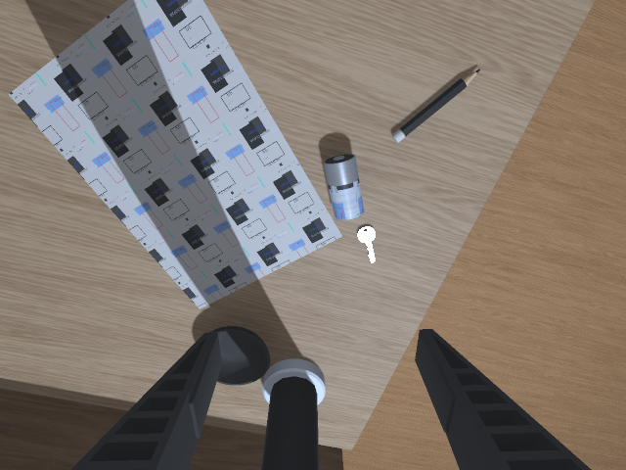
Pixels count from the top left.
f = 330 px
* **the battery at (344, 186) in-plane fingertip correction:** Right by 34 mm; up by 9 mm
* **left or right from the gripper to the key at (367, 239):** Right
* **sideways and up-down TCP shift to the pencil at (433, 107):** Right by 120 mm; up by 82 mm
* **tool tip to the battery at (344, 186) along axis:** 217 mm
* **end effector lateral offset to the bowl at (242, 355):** Left by 96 mm
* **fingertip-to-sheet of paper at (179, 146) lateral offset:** Left by 135 mm
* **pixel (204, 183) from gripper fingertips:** 277 mm
